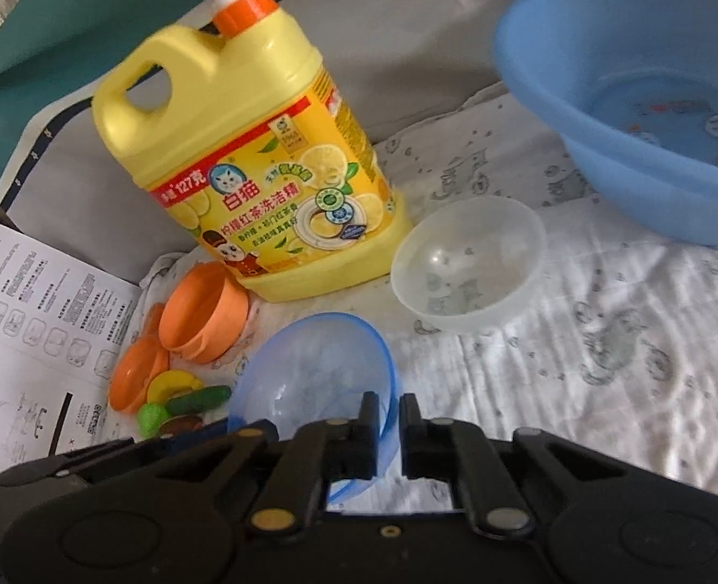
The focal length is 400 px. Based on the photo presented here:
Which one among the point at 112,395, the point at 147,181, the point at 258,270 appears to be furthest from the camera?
the point at 112,395

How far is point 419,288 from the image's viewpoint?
24.6 cm

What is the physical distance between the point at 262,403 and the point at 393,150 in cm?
23.9

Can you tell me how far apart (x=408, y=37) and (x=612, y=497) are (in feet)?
1.153

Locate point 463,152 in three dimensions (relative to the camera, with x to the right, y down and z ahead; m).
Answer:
(0.082, -0.113, 0.300)

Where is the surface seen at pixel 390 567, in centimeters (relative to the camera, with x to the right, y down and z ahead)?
(0.4, 3.8, 4.5)

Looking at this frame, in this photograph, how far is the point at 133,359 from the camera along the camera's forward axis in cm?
39.7

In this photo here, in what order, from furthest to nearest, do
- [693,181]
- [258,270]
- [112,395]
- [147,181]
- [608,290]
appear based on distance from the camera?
[112,395] > [258,270] > [147,181] > [608,290] > [693,181]

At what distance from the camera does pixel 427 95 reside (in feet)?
1.050

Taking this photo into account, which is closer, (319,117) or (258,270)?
(319,117)

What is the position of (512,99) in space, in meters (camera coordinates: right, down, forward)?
(0.123, -0.160, 0.284)

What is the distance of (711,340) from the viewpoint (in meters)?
0.150

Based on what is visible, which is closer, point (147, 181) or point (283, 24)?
point (283, 24)

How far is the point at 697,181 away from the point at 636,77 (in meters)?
0.228

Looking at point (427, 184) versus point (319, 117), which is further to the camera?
point (427, 184)

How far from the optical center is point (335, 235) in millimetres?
260

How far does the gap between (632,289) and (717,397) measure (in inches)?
3.23

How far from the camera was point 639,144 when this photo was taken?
129mm

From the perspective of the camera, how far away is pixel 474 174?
28.9 centimetres

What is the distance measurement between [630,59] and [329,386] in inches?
14.08

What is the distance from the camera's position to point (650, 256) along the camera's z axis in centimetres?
19.3

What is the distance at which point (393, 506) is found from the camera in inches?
7.71

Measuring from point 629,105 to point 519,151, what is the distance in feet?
0.366
